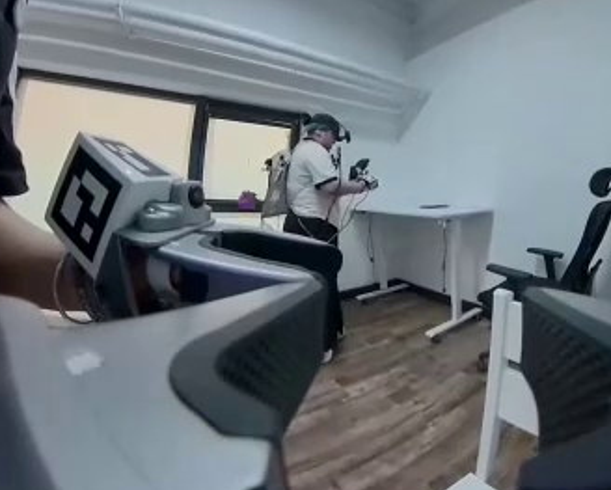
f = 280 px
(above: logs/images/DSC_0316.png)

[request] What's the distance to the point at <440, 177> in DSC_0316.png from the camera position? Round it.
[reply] About 8 feet.
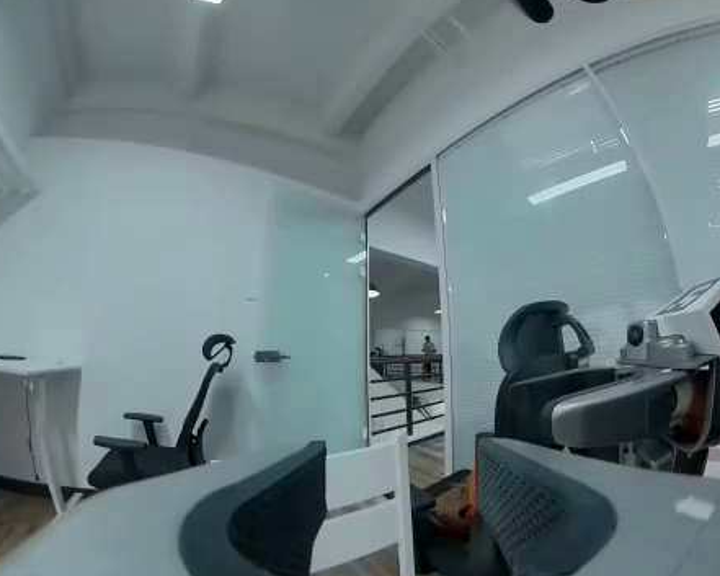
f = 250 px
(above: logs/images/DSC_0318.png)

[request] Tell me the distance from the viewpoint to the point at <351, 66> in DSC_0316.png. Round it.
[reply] About 6 feet.
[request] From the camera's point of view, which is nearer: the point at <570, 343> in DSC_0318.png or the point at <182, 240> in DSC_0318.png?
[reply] The point at <570, 343> in DSC_0318.png.
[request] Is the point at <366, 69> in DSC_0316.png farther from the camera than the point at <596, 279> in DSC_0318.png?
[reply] Yes.
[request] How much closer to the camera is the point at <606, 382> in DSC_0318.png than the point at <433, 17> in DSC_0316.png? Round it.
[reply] 6 feet.
